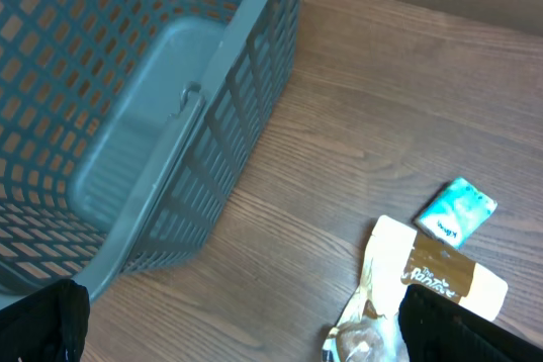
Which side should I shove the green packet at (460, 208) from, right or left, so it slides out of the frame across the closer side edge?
left
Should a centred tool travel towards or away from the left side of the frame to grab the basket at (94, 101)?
towards
